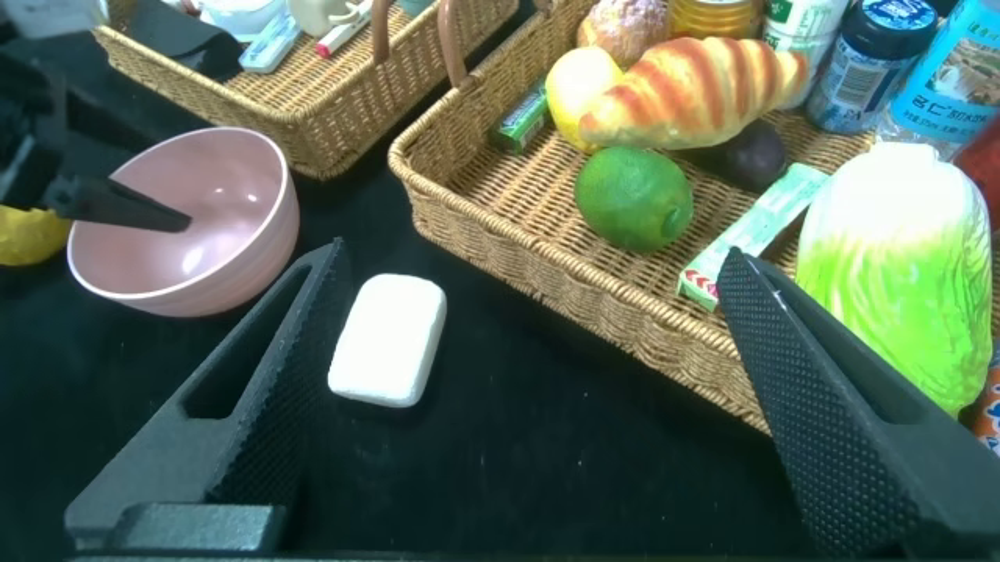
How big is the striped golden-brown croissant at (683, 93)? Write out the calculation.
Actual span ~ 13.0 cm
Edge pixels: (603, 93), (794, 93)
Apparent span = 794 - 603 = 191 px
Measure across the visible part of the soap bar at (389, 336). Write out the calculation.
Actual span ~ 8.5 cm
Edge pixels: (371, 401), (406, 276)
Apparent span = sqrt((406 - 371)**2 + (401 - 276)**2) = 130 px
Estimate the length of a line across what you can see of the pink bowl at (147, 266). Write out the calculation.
Actual span ~ 14.5 cm
Edge pixels: (70, 267), (294, 192)
Apparent span = sqrt((294 - 70)**2 + (267 - 192)**2) = 236 px
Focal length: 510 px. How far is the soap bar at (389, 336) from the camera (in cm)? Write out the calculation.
Distance = focal length * actual span / apparent span = 510 * 8.5 / 130 = 33.3 cm
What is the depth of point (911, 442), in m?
0.07
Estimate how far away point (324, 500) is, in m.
0.29
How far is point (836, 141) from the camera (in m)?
0.38
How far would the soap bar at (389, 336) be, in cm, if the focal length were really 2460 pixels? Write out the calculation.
Distance = focal length * actual span / apparent span = 2460 * 8.5 / 130 = 160.8 cm
